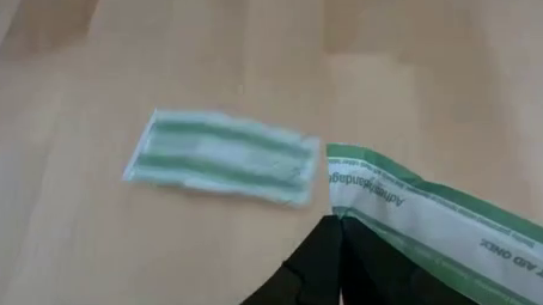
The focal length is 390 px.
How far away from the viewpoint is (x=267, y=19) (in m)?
0.241

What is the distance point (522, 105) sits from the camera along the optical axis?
198 millimetres

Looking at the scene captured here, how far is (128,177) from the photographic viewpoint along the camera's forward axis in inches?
7.60

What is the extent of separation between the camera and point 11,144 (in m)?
0.207

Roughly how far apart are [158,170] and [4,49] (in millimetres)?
131

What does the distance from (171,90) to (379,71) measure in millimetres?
116

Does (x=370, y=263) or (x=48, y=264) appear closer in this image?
(x=370, y=263)

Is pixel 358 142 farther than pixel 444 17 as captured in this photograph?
No

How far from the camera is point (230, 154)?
0.193 metres

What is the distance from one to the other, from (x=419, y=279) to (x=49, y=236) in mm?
171

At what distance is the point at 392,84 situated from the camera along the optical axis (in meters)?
0.210

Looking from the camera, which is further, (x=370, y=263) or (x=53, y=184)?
(x=53, y=184)

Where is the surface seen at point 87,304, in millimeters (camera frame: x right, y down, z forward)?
(-76, 63, 164)

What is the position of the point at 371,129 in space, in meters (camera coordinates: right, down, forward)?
(0.051, -0.012, 0.195)

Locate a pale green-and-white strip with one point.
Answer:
[480,251]

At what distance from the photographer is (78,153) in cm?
20.2

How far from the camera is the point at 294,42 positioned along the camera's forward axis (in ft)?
0.754

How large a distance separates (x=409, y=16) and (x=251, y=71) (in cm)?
10.6
